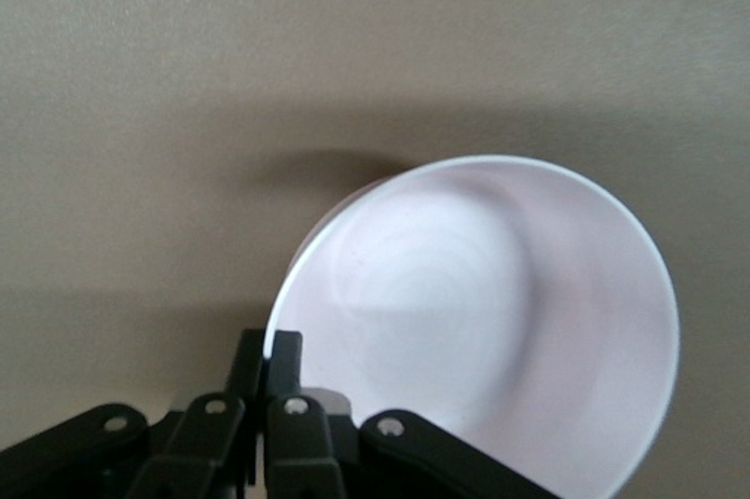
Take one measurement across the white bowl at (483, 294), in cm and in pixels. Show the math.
Physical size ~ 10.9 cm
Edges: (308, 236), (673, 378)
Apparent size = sqrt((673 - 308)**2 + (378 - 236)**2) = 392 px
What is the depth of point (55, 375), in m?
0.200
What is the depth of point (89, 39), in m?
0.183
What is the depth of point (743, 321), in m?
0.205
